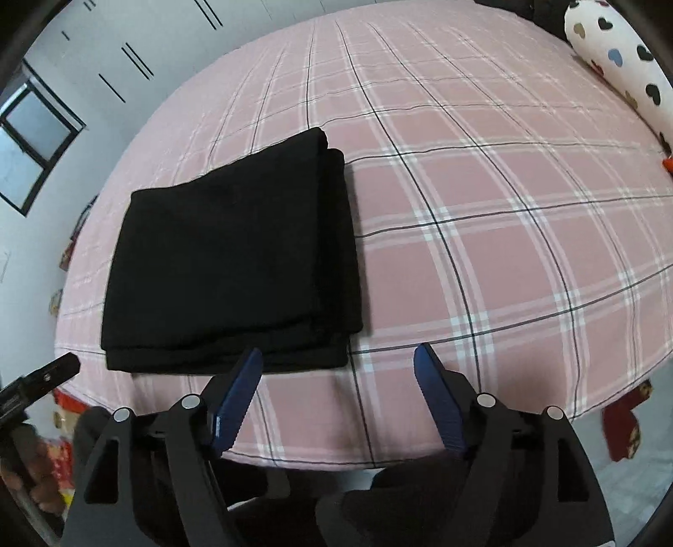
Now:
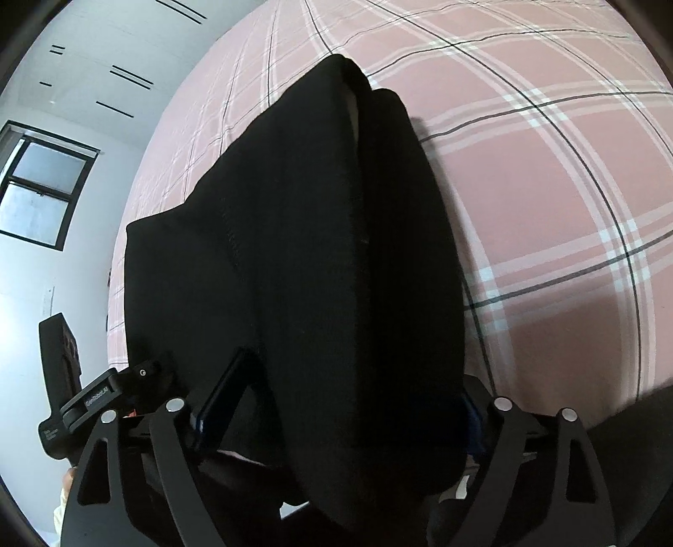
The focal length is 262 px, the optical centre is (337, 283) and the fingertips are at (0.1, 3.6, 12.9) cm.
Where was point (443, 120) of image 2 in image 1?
[370, 224]
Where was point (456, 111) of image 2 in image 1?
[379, 219]
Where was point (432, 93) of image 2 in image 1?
[367, 200]
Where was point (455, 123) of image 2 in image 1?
[376, 228]
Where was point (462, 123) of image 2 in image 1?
[380, 229]
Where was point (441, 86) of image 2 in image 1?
[377, 192]
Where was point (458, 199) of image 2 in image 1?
[368, 283]
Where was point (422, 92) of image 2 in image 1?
[362, 194]
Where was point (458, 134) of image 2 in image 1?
[377, 238]
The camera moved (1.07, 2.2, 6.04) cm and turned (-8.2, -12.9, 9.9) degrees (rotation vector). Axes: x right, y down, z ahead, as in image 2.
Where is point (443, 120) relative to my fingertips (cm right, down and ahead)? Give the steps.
In image 1: (370, 224)
Lens distortion: too large to triangulate
Estimated depth ≈ 12.4 cm
Right of the camera ≈ 6.3 cm
Down from the camera ≈ -9.7 cm
From the fingertips = (right, down, depth) - fingertips = (6.3, -9.7, 12.4) - (0.1, 3.6, 12.9) = (6.2, -13.3, -0.5) cm
Between the fingers? no
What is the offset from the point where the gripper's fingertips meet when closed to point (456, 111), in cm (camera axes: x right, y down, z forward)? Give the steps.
In image 1: (379, 219)
Lens distortion: too large to triangulate
Estimated depth ≈ 12.0 cm
Right of the camera ≈ 7.2 cm
Down from the camera ≈ -10.4 cm
From the fingertips = (right, down, depth) - fingertips = (7.2, -10.4, 12.0) - (0.1, 3.6, 12.9) = (7.1, -14.0, -0.9) cm
Between the fingers? no
